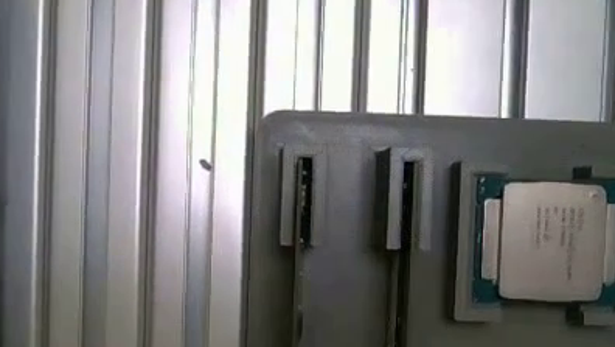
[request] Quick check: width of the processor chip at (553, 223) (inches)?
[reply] 1.5 inches
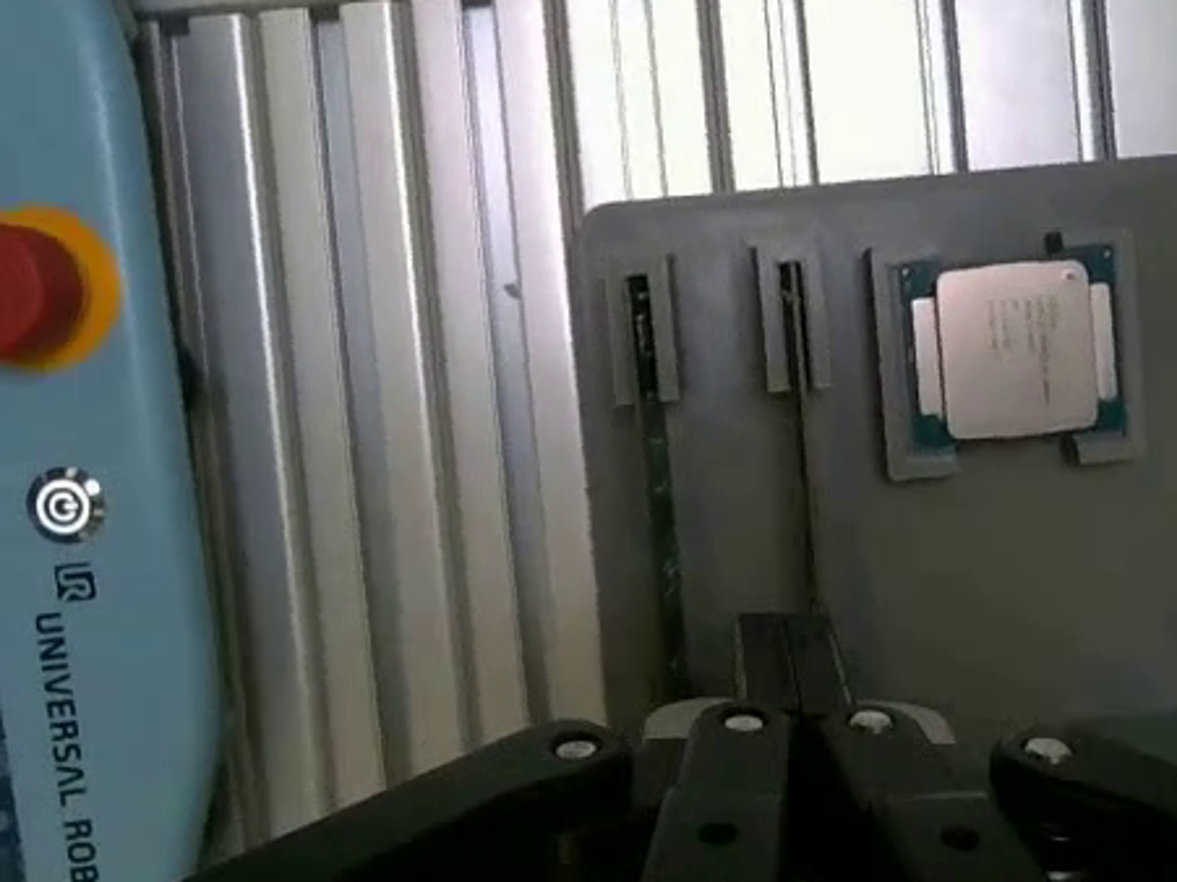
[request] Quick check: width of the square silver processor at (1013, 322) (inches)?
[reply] 1.5 inches
